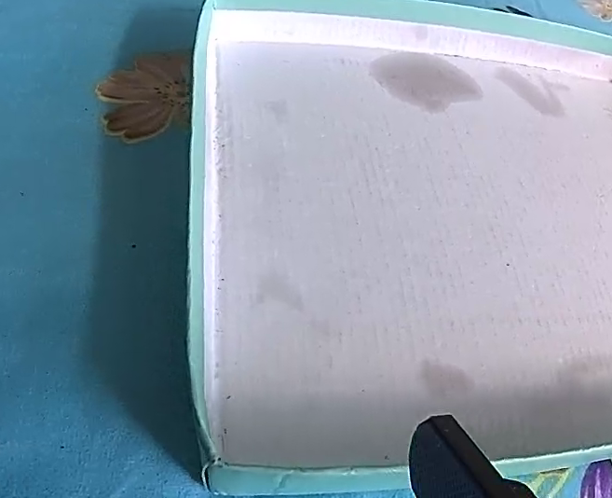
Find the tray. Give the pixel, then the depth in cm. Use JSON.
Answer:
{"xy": [455, 214], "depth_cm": 23.2}

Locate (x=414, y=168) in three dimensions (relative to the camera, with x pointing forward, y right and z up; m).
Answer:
(0.245, 0.048, 0.035)

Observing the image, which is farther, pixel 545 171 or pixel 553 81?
pixel 553 81

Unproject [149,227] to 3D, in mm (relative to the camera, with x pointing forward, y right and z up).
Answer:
(208, -58, 8)

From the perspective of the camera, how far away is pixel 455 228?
227 mm

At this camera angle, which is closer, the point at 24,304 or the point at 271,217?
the point at 24,304

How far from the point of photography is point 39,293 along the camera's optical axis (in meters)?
0.183

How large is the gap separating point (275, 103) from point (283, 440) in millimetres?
155

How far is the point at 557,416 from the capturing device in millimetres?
185

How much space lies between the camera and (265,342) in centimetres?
18.5

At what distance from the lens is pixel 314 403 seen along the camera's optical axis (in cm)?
17.6

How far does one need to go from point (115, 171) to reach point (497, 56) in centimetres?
22.6

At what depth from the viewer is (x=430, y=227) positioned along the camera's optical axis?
0.226 m

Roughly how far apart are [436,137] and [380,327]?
0.107 meters

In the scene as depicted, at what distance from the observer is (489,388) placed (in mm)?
188

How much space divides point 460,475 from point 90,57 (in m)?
0.269

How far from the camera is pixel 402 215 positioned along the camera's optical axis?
22.7cm

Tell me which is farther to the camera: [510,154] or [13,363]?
[510,154]
